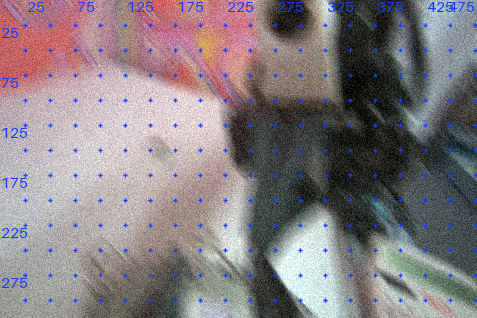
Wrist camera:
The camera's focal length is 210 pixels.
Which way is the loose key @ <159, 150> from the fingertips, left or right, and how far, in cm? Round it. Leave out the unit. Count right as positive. -11
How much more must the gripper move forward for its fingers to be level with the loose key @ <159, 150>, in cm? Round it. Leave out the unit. 29
